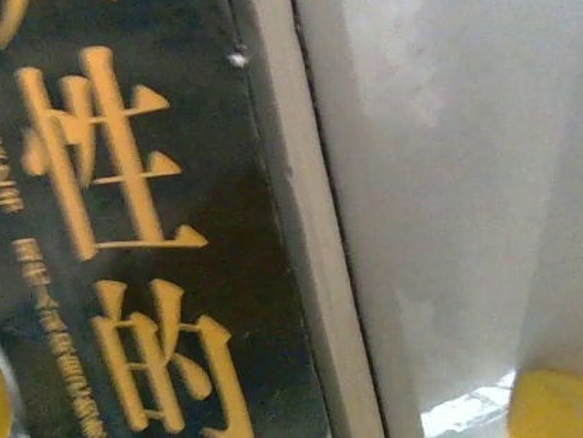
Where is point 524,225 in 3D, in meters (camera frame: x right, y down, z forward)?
(0.033, 0.001, 0.082)

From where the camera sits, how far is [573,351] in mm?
85

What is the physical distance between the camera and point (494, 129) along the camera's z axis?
0.078 metres

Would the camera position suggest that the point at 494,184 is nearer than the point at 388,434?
Yes

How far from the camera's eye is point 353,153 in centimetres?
8.7

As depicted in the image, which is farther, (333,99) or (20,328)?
(20,328)

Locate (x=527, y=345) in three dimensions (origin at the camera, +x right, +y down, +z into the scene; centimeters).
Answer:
(3.6, 1.9, 8.8)

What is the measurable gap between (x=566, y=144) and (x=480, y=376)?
0.128ft

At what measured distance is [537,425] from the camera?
8.7 cm

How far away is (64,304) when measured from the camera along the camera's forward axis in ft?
0.350

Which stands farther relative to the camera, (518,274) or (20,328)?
(20,328)

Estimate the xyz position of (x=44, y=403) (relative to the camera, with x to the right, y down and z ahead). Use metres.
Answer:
(-0.053, 0.040, 0.117)

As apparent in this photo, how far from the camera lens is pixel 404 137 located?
0.273ft

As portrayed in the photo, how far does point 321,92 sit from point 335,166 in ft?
0.038

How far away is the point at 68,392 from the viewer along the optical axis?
0.372 ft

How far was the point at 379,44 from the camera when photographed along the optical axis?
0.262 ft

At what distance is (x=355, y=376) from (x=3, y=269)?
7.2cm

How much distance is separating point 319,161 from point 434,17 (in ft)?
0.087

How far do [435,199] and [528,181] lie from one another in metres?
0.013

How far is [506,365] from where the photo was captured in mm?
90
